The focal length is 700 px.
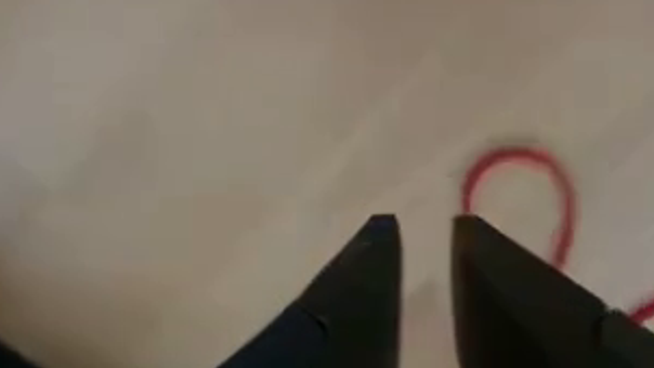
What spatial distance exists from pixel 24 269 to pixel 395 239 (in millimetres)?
144

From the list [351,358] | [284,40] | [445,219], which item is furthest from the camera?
[445,219]

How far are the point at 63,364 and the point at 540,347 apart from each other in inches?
7.19

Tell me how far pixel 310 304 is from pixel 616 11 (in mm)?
119

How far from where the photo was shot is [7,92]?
17.6 centimetres

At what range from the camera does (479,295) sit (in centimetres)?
8.6

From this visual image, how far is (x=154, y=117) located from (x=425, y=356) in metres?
0.102

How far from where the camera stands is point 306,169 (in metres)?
0.181

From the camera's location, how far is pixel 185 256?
196 millimetres

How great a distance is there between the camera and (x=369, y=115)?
173mm

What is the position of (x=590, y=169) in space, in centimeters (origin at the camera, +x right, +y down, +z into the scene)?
(6.7, -0.4, 17.6)

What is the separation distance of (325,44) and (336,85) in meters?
0.011

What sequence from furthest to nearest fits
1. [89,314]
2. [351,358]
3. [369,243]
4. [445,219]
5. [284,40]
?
[89,314]
[445,219]
[284,40]
[369,243]
[351,358]

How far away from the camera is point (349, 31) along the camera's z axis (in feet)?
0.535

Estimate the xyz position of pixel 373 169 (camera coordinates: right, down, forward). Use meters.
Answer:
(0.012, -0.004, 0.180)

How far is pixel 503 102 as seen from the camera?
0.556ft

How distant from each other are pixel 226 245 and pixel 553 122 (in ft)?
0.301

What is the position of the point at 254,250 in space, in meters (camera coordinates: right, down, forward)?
(-0.020, 0.018, 0.194)

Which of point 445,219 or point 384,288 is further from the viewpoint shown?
point 445,219

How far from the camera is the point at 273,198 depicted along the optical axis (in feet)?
0.609

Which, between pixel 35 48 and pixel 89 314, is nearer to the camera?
pixel 35 48

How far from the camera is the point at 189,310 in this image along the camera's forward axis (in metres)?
0.205
